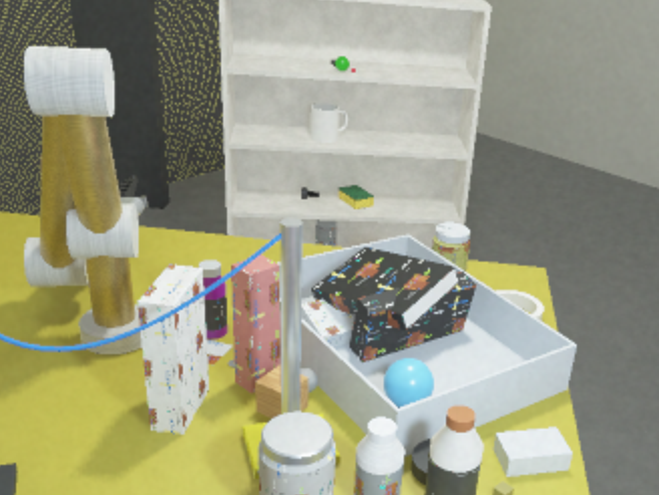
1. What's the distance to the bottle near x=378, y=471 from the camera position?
0.799m
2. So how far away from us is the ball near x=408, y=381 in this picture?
0.966m
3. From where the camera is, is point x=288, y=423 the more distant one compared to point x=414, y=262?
No
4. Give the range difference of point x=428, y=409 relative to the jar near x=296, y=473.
0.145m
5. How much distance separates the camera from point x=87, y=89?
0.881m
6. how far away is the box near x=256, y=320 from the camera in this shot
0.990m
